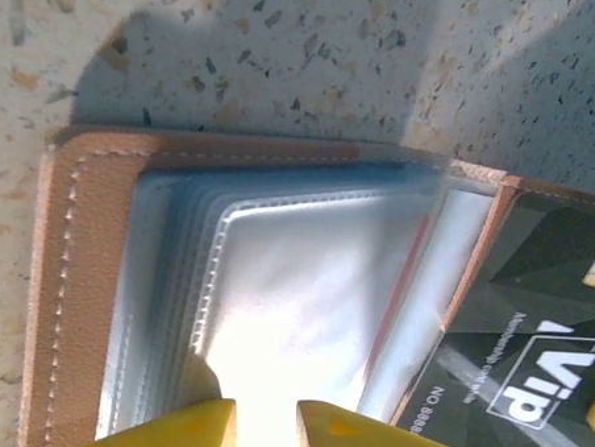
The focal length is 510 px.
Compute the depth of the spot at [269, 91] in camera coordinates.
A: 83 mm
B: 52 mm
A: 83 mm
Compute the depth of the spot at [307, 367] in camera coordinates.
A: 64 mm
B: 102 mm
B: 102 mm
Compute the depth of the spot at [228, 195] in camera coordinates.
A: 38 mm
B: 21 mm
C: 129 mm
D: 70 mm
D: 70 mm
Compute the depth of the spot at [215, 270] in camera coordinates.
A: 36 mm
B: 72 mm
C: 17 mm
B: 72 mm
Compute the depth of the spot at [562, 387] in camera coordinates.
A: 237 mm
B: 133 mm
B: 133 mm
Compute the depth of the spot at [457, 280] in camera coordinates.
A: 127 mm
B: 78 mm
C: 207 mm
A: 127 mm
